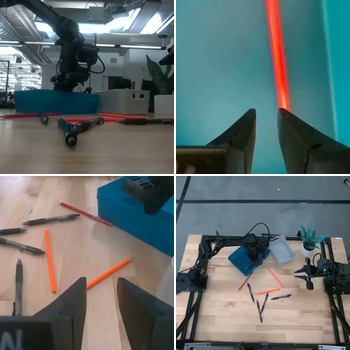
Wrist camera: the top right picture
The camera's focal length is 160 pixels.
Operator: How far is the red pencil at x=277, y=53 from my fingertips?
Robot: That's about 4.8 centimeters.
